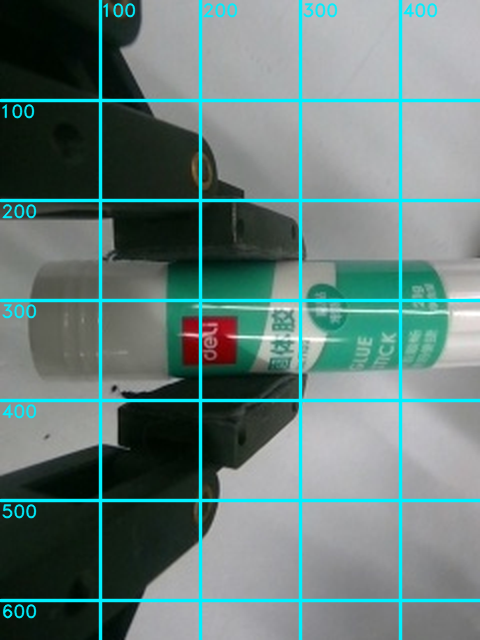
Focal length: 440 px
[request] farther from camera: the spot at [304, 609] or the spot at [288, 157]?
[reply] the spot at [304, 609]
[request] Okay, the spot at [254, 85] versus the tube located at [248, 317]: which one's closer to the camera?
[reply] the tube located at [248, 317]
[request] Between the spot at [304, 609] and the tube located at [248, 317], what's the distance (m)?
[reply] 0.141 m
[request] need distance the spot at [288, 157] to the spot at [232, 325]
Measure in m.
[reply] 0.085 m
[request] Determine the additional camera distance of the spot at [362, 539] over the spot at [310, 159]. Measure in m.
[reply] 0.023 m
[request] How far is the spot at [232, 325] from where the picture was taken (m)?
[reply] 0.083 m
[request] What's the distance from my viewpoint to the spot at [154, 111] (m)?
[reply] 0.136 m
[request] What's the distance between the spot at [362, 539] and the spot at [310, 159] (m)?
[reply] 0.141 m
